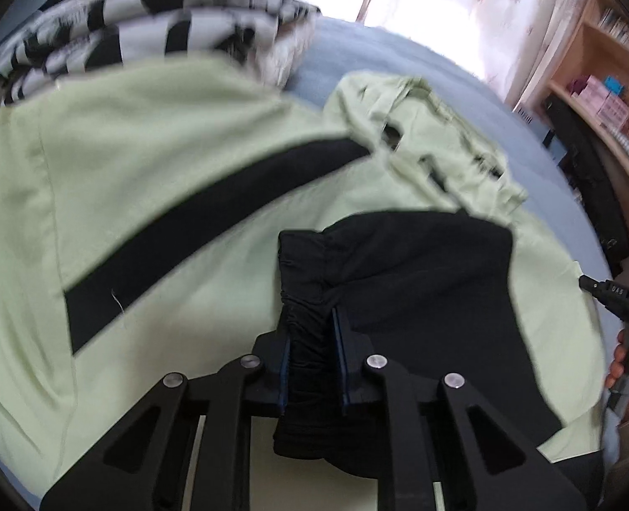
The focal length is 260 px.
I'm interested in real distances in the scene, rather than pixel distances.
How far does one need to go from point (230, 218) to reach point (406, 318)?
109mm

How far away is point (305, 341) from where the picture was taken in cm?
11.1

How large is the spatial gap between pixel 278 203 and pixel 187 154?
0.179ft

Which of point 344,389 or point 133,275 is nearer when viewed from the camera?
point 344,389

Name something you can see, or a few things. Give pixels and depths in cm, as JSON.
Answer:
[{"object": "jacket", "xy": [154, 154], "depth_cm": 9.4}]

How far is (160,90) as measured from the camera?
8.7 centimetres

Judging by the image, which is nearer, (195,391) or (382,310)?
(195,391)

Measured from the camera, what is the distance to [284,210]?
136 mm

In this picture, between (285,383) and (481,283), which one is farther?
(481,283)

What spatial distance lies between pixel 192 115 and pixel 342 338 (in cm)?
12.0

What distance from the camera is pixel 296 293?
0.12 metres

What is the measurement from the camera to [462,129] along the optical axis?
0.31 meters

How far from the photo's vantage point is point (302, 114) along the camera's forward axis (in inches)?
5.74

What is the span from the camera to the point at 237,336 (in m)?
0.12

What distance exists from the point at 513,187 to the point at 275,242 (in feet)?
0.93

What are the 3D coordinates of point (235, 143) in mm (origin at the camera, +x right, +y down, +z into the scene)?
(-40, -56, 116)

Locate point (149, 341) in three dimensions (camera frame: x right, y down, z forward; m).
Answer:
(-0.080, 0.043, 0.102)

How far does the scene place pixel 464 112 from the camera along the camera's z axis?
0.40 meters
